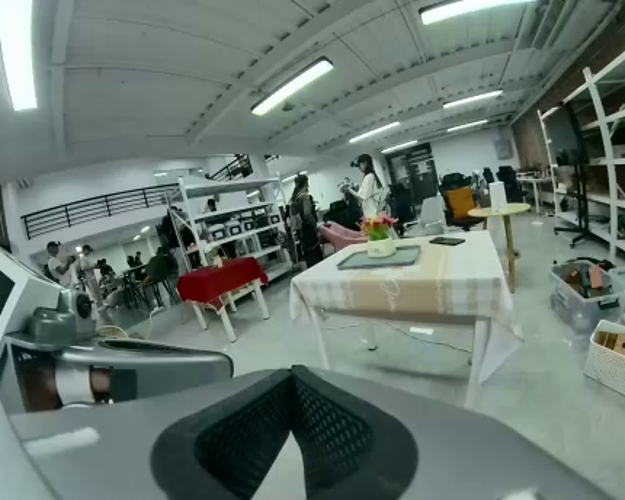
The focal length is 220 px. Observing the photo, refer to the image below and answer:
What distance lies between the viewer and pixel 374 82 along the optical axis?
3.21m

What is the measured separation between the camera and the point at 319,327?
103.1 cm

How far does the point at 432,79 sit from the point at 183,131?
4.51m

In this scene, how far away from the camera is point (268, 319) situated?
2.48 metres

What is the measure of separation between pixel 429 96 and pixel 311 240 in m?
4.31

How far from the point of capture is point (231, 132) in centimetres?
385.3

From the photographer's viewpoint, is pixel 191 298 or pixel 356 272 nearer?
pixel 356 272

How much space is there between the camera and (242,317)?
2669mm

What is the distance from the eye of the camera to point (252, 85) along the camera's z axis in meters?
2.24

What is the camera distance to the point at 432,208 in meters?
3.03

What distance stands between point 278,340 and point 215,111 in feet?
10.05

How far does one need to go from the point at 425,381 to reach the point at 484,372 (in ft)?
2.15

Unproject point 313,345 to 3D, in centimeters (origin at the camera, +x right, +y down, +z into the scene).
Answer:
(1.4, 80.8, 177.0)

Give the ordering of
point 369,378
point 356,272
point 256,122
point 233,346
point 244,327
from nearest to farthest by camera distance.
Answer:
point 356,272, point 369,378, point 233,346, point 244,327, point 256,122

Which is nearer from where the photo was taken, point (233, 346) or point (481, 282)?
point (481, 282)

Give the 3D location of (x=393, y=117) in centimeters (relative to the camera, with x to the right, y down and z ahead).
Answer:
(203.7, -330.6, 495.3)

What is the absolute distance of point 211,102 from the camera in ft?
8.59
